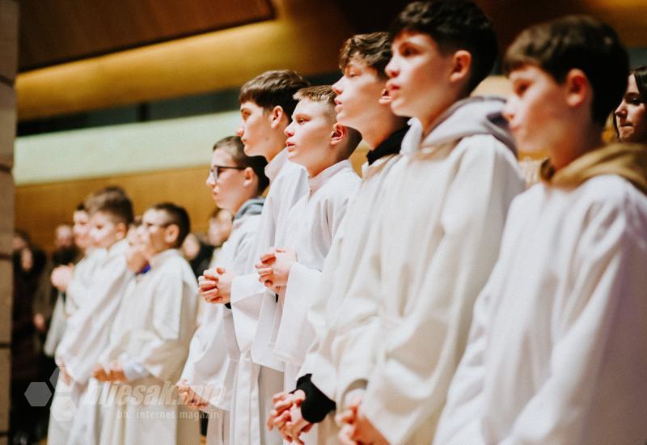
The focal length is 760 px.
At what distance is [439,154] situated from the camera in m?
1.97

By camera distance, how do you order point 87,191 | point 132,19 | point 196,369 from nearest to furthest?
point 196,369, point 132,19, point 87,191

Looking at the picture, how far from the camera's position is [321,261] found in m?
2.76

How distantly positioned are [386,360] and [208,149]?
22.4 feet

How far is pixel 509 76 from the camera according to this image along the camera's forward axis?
176cm

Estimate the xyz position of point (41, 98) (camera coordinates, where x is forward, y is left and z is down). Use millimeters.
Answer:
(8891, 3282, -1446)

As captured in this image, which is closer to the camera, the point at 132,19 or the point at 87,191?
the point at 132,19

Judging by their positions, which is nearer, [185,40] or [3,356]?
[3,356]

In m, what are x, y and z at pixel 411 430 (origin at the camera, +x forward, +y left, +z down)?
(1.76, -0.20, 0.48)

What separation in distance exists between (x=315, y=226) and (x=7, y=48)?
2413 millimetres

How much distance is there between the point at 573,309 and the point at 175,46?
22.1 ft

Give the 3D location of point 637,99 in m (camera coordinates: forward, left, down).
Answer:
(2.64, -1.09, -0.43)

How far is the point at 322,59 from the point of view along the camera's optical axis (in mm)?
6617

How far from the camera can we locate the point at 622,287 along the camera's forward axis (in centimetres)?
152

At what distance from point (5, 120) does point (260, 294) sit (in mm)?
1998

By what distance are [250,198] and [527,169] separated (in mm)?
1442

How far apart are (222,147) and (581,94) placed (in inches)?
94.6

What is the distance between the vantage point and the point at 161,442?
14.1 ft

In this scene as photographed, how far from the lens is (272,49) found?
6926 millimetres

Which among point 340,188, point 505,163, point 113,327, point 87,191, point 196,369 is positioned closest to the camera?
point 505,163

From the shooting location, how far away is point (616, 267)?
4.90 ft

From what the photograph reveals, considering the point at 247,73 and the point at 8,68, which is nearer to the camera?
the point at 8,68

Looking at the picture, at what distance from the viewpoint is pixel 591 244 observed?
1.53 metres
